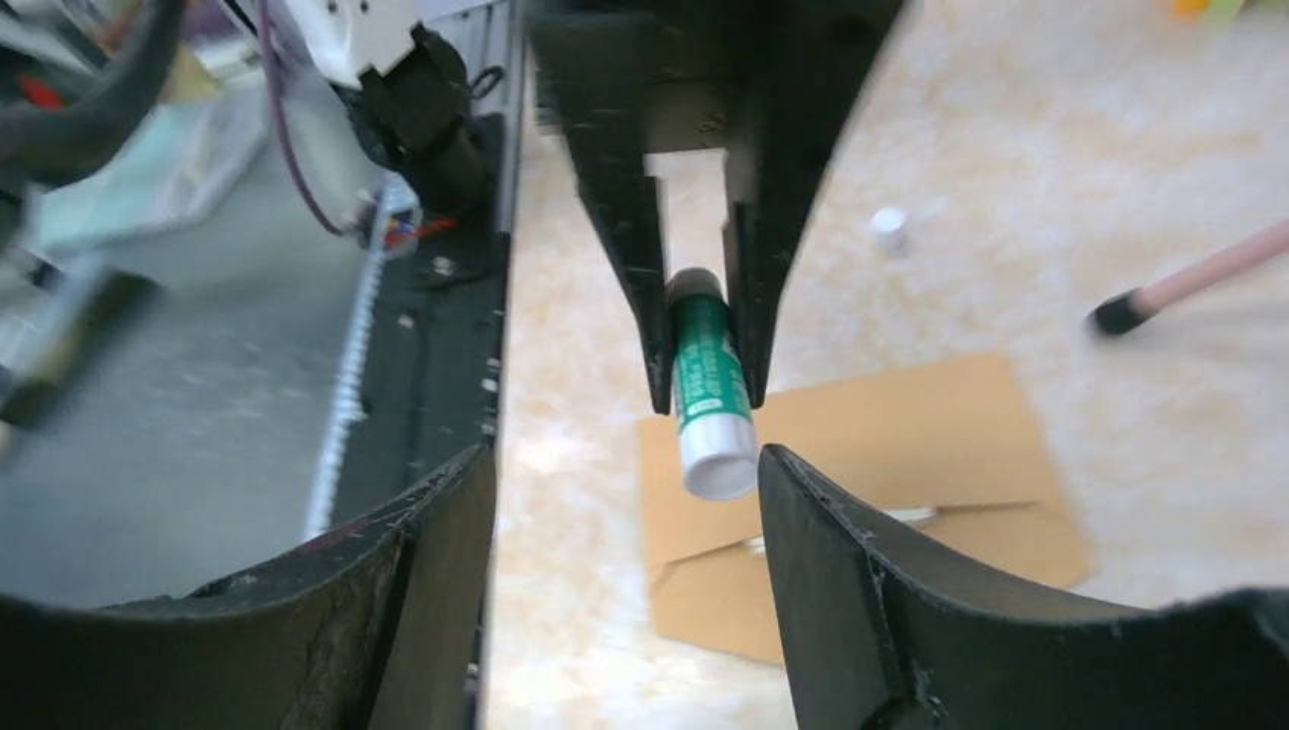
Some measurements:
Which object lies further away from the lens, the glue stick at pixel x=713, y=409 or the brown kraft-paper envelope?
The more distant is the brown kraft-paper envelope.

Looking at the glue stick at pixel x=713, y=409, how wide is it?
Around 17 millimeters, I'd say.

